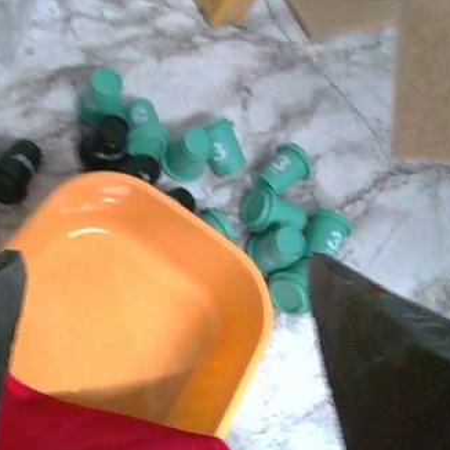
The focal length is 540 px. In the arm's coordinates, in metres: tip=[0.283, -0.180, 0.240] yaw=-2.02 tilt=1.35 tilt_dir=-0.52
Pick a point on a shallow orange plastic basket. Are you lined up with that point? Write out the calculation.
Shallow orange plastic basket: at (147, 319)
Spot straight below the gripper: (52, 377)
Offset right in the picture ≈ 0.062 m
Offset up in the picture ≈ 0.042 m
Picture right, in the arm's axes = (cos(yaw), sin(yaw)) = (cos(-2.02), sin(-2.02)) = (-0.434, -0.901)
Picture up, in the arm's axes = (-sin(yaw), cos(yaw)) = (0.901, -0.434)
Move = offset right × picture right + offset up × picture up = 0.062 × (-0.434, -0.901) + 0.042 × (0.901, -0.434) = (0.011, -0.074) m
Goal = tip + move = (0.283, -0.180) + (0.011, -0.074) = (0.294, -0.254) m
Distance to move = √(0.011² + (-0.074)²) = 0.075 m
Lined up (within 0.02 m)? 0.075 ≥ 0.02, so no
